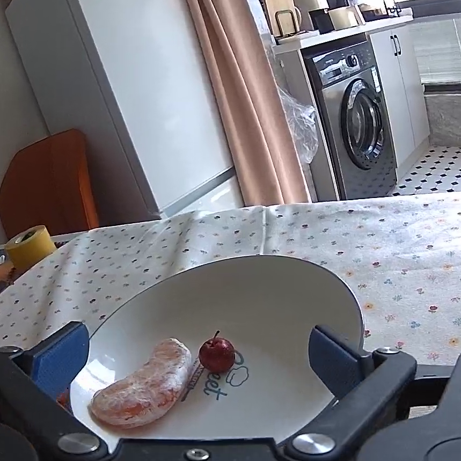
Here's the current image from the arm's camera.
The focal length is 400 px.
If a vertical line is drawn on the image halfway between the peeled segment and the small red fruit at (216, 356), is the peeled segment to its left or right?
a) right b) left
b
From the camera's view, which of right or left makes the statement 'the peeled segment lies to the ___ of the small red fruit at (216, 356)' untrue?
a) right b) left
a
